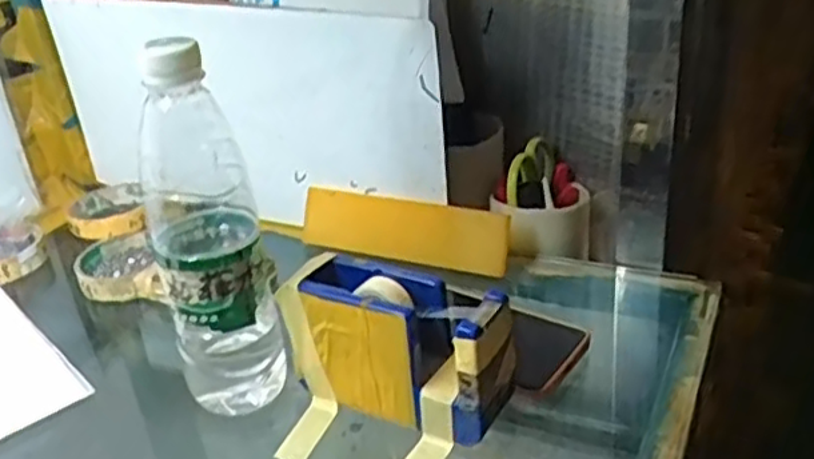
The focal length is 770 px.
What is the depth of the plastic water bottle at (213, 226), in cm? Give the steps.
Endpoints: (154, 40), (251, 413)
True size ≈ 22.6 cm
Size in pixels = √((251 - 154)² + (413 - 40)²) = 385 px
Depth = focal length × true size / size in pixels = 770 × 22.6 / 385 = 45.2 cm
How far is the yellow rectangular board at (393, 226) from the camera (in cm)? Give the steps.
Endpoints: (305, 212), (508, 247)
True size ≈ 17.0 cm
Size in pixels = √((508 - 305)² + (247 - 212)²) = 206 px
Depth = focal length × true size / size in pixels = 770 × 17.0 / 206 = 63.5 cm
